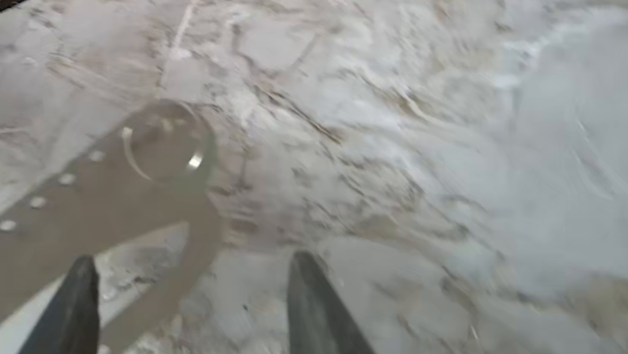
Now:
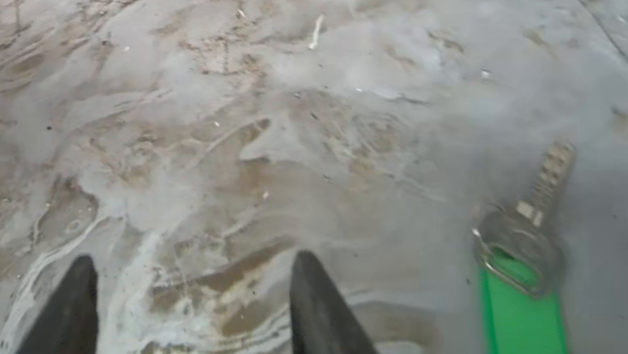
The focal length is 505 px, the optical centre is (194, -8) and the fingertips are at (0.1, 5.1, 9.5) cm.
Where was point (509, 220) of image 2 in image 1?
out of view
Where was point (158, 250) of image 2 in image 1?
out of view
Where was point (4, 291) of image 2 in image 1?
out of view
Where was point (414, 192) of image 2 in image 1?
out of view
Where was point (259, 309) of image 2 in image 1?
out of view
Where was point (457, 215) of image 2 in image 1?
out of view
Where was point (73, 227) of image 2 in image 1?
out of view
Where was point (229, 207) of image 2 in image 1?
out of view
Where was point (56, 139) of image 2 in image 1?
[249, 325]
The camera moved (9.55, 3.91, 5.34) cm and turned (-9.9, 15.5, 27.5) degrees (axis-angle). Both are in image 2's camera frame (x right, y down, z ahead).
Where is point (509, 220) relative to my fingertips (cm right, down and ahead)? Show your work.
Match in image 1: out of view, so can't triangulate
Depth ≈ 17.8 cm
Right of the camera ≈ 11.2 cm
Down from the camera ≈ 7.5 cm
Offset = (right, down, depth) − fingertips = (11.2, 7.5, 17.8) − (0.1, 5.1, 9.5) = (11.1, 2.4, 8.3) cm
Is that point where the fingertips would close? no
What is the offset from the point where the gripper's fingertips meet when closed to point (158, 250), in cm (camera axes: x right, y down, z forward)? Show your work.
Match in image 1: out of view, so can't triangulate
Depth ≈ 22.5 cm
Right of the camera ≈ -1.6 cm
Down from the camera ≈ 10.7 cm
Offset = (right, down, depth) − fingertips = (-1.6, 10.7, 22.5) − (0.1, 5.1, 9.5) = (-1.7, 5.6, 13.0) cm
Is that point where the fingertips would close? no
